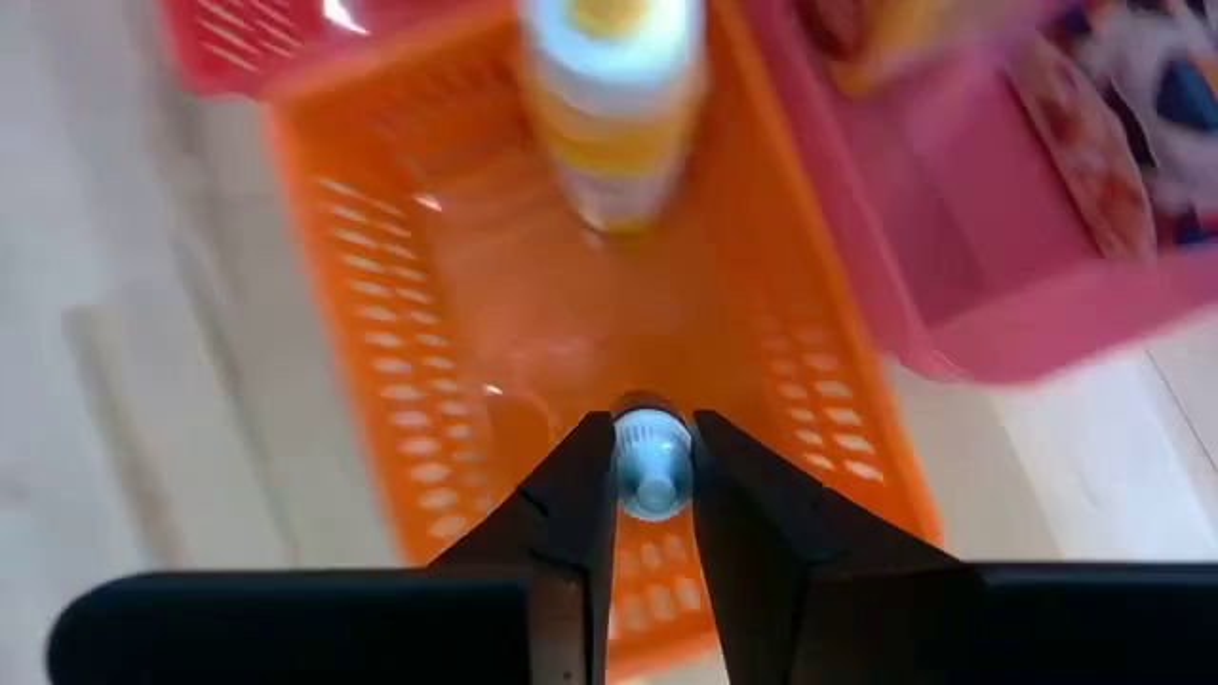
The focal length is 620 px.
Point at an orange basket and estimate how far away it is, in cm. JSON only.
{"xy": [509, 316], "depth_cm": 19.4}
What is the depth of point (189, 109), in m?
0.205
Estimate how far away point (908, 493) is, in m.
0.133
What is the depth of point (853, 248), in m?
0.139
